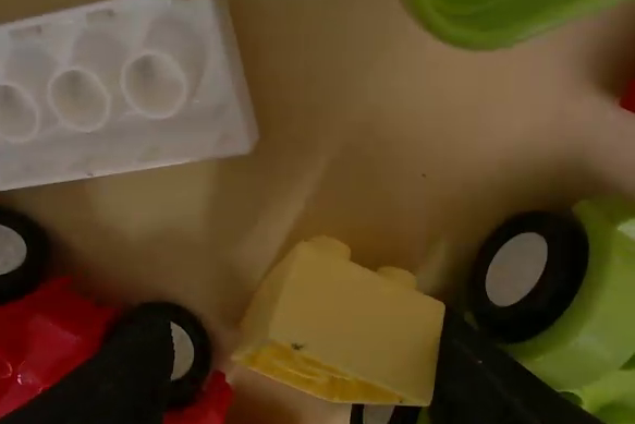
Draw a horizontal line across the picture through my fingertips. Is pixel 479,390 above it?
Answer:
No.
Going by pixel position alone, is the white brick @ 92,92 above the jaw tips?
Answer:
Yes.
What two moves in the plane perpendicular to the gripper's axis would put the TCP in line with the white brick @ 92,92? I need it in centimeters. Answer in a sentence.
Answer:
The sideways and vertical offset from the gripper's axis to the white brick @ 92,92 is 4.2 cm left and 5.1 cm up.
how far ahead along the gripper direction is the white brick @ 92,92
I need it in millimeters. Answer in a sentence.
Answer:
Only counting the approach direction, the white brick @ 92,92 is forward of the fingertip plane by 14 mm.
